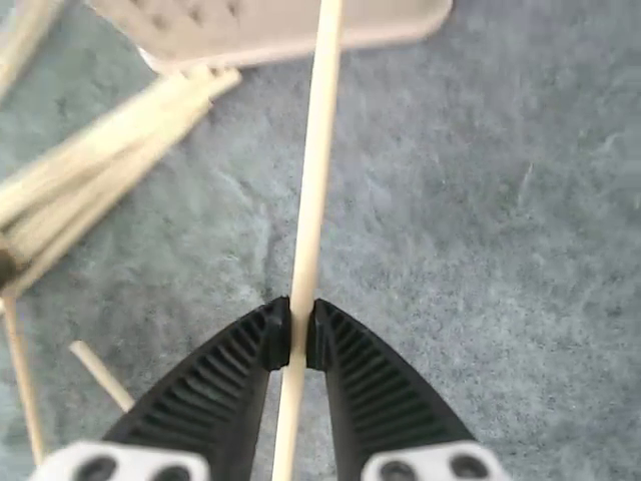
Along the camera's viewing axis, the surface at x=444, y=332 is 19.8 centimeters out.
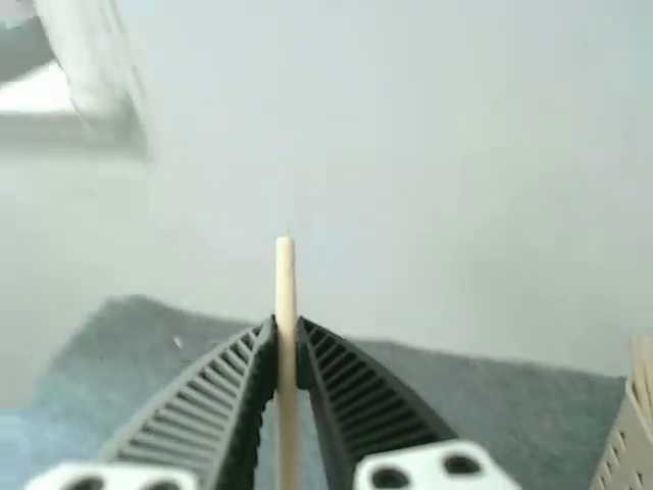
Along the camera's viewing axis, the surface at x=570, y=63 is 34.8 centimeters out.
